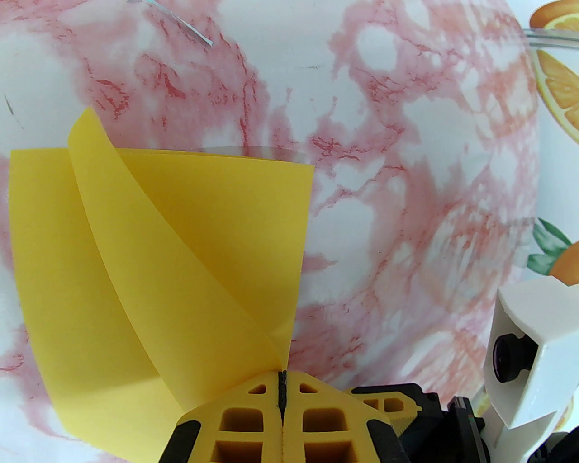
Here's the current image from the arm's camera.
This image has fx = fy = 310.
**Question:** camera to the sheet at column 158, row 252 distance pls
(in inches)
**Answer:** 3.1 inches.

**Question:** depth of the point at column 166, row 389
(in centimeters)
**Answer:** 9.3 centimeters.

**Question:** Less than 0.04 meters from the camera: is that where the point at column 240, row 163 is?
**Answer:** No.

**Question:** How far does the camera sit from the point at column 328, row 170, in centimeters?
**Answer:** 11.1 centimeters.

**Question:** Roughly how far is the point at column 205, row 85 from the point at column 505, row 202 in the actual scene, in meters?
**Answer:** 0.307 meters.

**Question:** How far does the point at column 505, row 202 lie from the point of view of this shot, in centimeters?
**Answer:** 24.9 centimeters.

